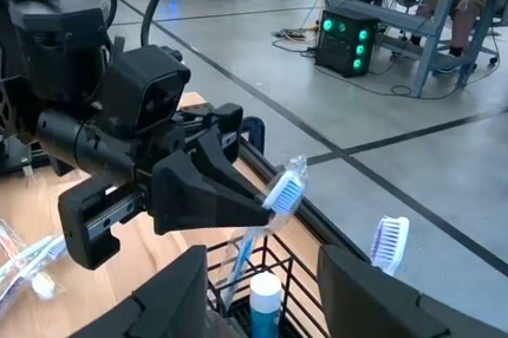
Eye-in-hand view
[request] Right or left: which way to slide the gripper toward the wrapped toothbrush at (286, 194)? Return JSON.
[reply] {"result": "right"}
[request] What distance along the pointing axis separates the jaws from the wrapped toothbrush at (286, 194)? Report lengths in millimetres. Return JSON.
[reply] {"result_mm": 127}
